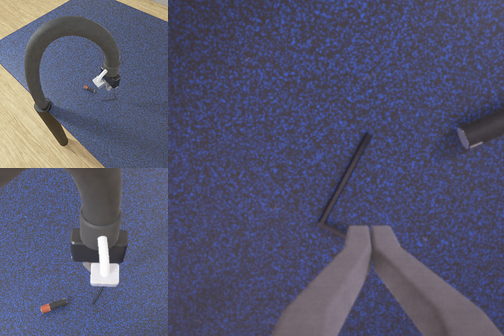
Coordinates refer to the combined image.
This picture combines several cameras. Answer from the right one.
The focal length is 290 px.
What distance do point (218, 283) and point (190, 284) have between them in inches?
0.96

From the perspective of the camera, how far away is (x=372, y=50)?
0.200 meters

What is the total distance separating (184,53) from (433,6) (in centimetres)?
17.3

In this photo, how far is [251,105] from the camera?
215 mm

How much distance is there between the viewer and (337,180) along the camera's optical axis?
0.228m

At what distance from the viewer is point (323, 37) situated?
20.0 cm

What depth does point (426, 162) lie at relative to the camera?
0.722 ft

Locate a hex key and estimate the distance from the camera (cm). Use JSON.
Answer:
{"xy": [341, 188], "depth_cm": 22.4}

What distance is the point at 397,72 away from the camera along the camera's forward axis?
203 millimetres

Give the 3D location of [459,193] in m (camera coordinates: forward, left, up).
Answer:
(0.225, -0.097, -0.020)

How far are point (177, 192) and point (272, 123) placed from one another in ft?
0.315

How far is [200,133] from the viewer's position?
22.3 centimetres

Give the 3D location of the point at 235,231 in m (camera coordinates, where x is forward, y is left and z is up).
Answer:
(0.245, 0.082, -0.052)

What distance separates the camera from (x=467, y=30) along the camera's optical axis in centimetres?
19.3
